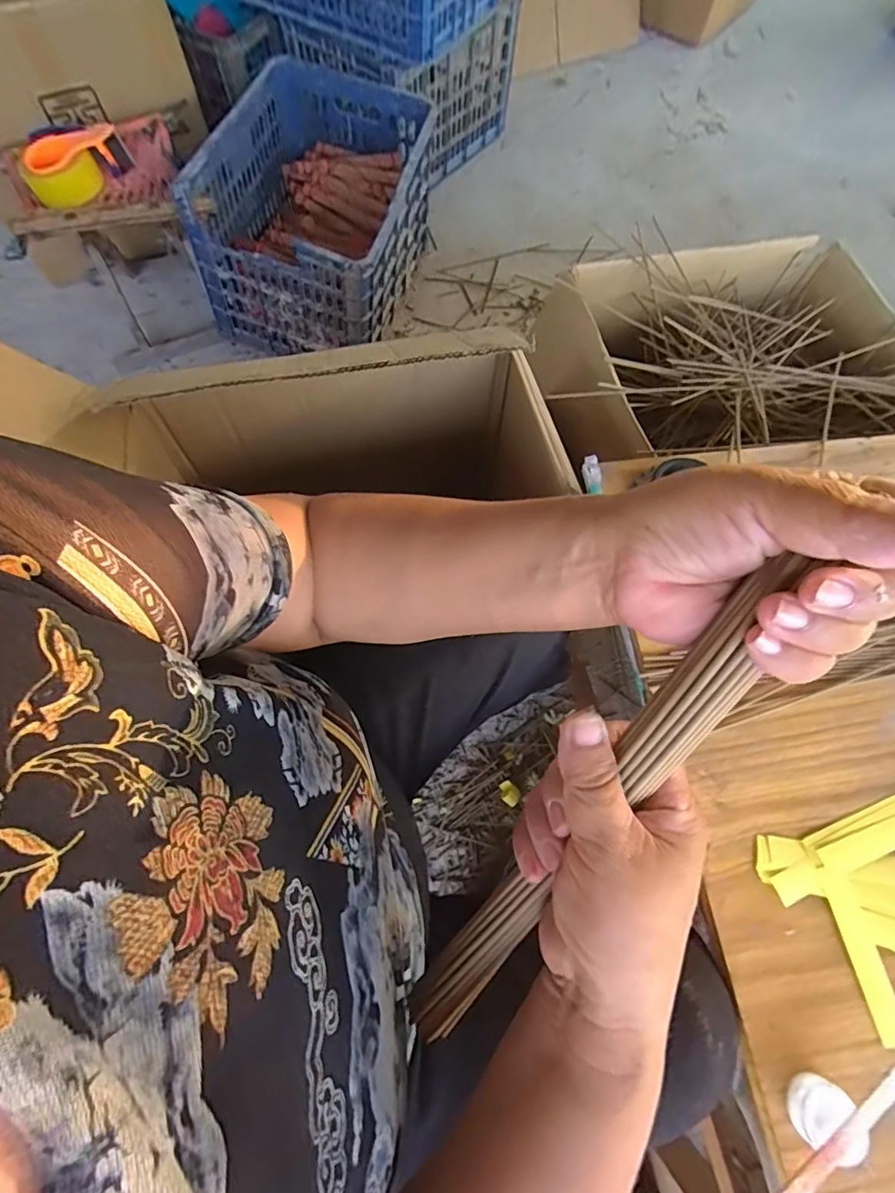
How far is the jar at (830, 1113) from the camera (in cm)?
31.8
